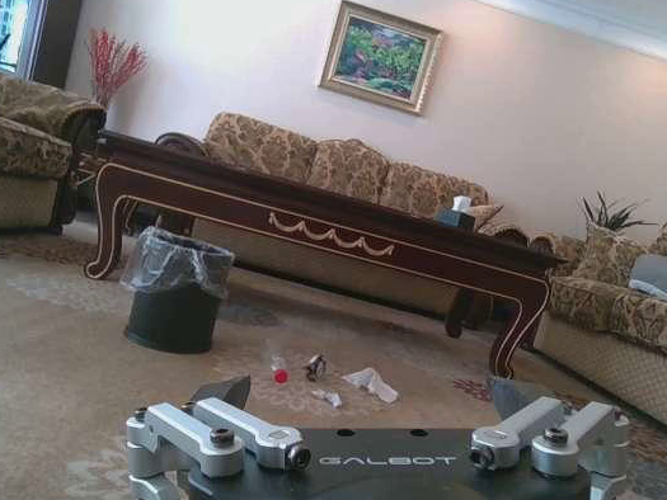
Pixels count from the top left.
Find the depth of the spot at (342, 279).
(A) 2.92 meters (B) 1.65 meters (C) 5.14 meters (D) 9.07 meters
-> A
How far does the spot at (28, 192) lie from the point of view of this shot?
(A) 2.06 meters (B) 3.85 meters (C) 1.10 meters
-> A
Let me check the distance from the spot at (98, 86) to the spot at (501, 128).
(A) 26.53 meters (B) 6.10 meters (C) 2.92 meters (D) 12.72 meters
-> C
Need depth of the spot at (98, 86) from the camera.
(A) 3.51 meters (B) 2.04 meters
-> A
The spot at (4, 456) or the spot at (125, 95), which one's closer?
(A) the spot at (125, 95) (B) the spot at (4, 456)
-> B
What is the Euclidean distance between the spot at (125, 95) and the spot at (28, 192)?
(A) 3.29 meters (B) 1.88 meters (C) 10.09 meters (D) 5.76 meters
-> B
